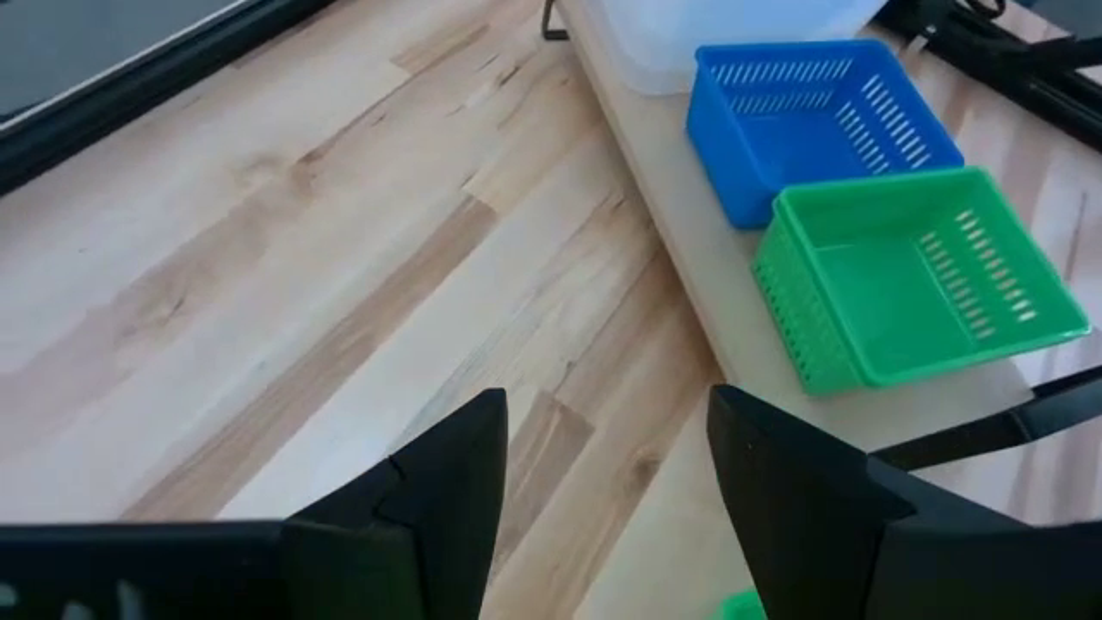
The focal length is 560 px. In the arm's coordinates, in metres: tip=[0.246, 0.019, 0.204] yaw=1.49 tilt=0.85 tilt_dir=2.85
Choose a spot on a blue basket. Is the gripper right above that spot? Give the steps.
Blue basket: pixel (810, 112)
Going straight down, the gripper lands at: (483, 533)
Gap right in the picture ~ 0.206 m
Gap up in the picture ~ 0.277 m
Picture right, in the arm's axes = (cos(yaw), sin(yaw)) = (cos(1.49), sin(1.49)) = (0.081, 0.997)
Picture up, in the arm's axes = (-sin(yaw), cos(yaw)) = (-0.997, 0.081)
Move = gap right * picture right + gap up * picture up = 0.206 * (0.081, 0.997) + 0.277 * (-0.997, 0.081) = (-0.259, 0.228) m
Goal = tip + move = (0.246, 0.019) + (-0.259, 0.228) = (-0.013, 0.247) m
Distance to move = sqrt((-0.259)**2 + 0.228**2) = 0.345 m
Lined up (within 0.02 m)? 0.345 >= 0.02, so no
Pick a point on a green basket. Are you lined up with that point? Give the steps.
Green basket: pixel (908, 281)
Going straight down, the gripper lands at: (483, 533)
Gap right in the picture ~ 0.262 m
Gap up in the picture ~ 0.155 m
Picture right, in the arm's axes = (cos(yaw), sin(yaw)) = (cos(1.49), sin(1.49)) = (0.081, 0.997)
Picture up, in the arm's axes = (-sin(yaw), cos(yaw)) = (-0.997, 0.081)
Move = gap right * picture right + gap up * picture up = 0.262 * (0.081, 0.997) + 0.155 * (-0.997, 0.081) = (-0.133, 0.274) m
Goal = tip + move = (0.246, 0.019) + (-0.133, 0.274) = (0.113, 0.293) m
Distance to move = sqrt((-0.133)**2 + 0.274**2) = 0.305 m
Lined up (within 0.02 m)? 0.305 >= 0.02, so no
